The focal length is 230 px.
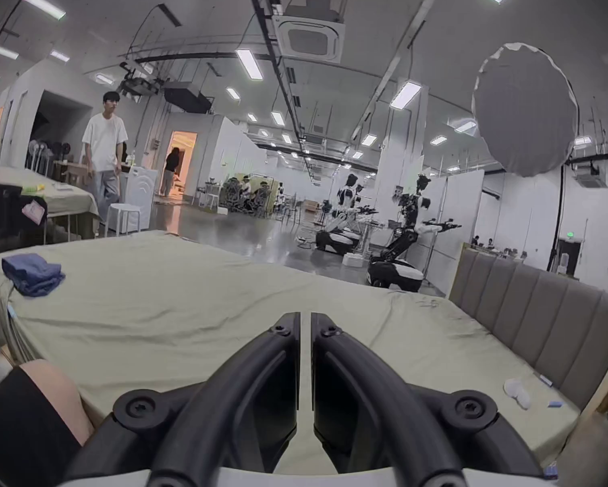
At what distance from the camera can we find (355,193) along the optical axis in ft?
14.72

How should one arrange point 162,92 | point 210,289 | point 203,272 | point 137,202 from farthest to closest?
point 162,92 → point 137,202 → point 203,272 → point 210,289

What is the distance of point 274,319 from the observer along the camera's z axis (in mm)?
710

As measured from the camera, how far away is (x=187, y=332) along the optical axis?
1.686 ft

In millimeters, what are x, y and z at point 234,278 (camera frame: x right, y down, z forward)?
(-297, 154, 954)

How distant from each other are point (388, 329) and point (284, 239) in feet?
13.49

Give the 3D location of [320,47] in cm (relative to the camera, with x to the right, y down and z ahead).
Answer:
(24.4, -297.6, 263.0)

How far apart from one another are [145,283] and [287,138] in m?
8.38

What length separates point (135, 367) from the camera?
33.6 centimetres

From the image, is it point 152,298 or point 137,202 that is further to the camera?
point 137,202

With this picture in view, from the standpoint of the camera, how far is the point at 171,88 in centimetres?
489.2

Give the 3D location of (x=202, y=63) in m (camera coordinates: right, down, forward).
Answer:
(-3.712, -6.337, 5.973)

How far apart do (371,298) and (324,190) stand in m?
7.21

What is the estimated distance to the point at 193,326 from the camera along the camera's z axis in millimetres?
548

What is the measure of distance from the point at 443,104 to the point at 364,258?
6.20 m

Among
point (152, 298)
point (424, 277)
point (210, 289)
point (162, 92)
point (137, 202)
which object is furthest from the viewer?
point (162, 92)

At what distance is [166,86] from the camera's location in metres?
4.88

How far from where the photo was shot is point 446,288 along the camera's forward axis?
2747 mm

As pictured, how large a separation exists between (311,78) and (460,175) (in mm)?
6424

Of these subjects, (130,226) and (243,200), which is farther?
(243,200)

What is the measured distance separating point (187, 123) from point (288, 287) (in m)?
8.05

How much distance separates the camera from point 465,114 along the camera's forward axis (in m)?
5.71
